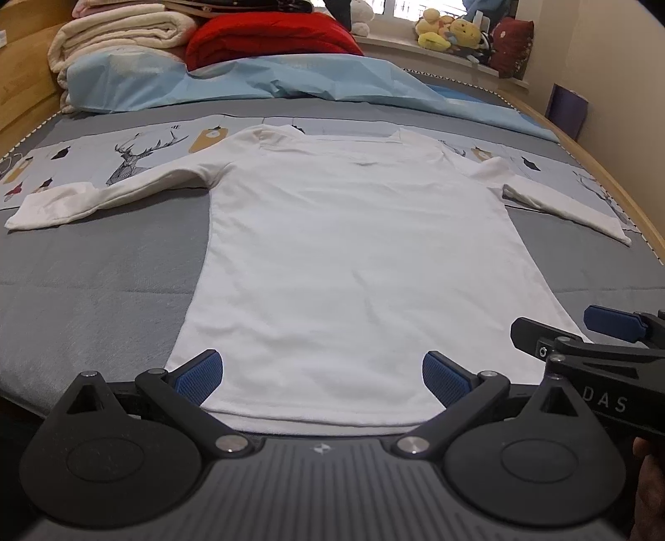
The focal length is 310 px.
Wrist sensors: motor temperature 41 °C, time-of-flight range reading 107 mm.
[request] How far is the white long-sleeved shirt at [353, 258] to the bed at [96, 291], in inches? No need to be exact.
[reply] 12
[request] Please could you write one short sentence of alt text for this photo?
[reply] A white long-sleeved shirt lies on a gray-covered bed in front of a black robotic gripper.
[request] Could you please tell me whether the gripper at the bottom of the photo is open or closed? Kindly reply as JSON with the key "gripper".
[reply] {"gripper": "open"}
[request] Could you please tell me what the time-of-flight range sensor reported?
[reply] The time-of-flight range sensor reported 107 mm.
[request] camera distance: the white long-sleeved shirt at [353, 258] less than the spot at pixel [313, 405]? Answer yes or no.
[reply] no
[request] What's the camera depth reading for the spot at pixel [466, 346], in inches? No need to be exact.
[reply] 11
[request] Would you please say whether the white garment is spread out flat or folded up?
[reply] Spread out flat.
